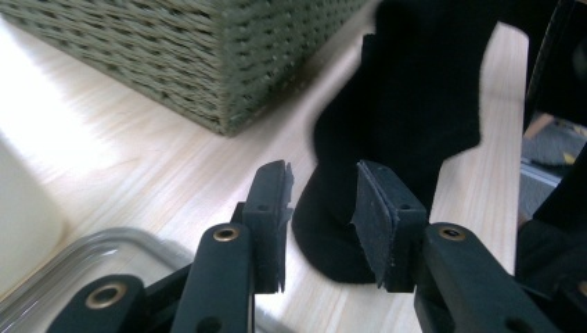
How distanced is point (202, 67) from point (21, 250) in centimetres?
12.5

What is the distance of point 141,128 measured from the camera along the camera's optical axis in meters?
0.211

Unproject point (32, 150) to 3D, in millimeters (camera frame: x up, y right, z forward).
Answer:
(10, -165, 189)

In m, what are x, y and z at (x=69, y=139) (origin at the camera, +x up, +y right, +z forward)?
(0.018, -0.148, 0.197)

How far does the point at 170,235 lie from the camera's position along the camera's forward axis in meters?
0.166

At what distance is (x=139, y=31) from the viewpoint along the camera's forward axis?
0.186 meters

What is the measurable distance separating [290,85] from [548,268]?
0.850 feet

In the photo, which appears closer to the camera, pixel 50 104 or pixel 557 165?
pixel 50 104

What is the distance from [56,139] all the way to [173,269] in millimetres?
126

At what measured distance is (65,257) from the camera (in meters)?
0.149

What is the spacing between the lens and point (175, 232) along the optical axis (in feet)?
0.550

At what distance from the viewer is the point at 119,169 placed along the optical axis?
188 mm

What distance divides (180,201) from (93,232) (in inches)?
1.85

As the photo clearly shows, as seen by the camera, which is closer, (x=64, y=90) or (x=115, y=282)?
(x=115, y=282)

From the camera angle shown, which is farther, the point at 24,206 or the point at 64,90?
the point at 64,90

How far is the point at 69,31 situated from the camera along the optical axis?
8.88 inches

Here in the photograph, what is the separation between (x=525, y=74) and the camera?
1.074 ft

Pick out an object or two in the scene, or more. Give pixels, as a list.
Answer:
- black sock [409, 131]
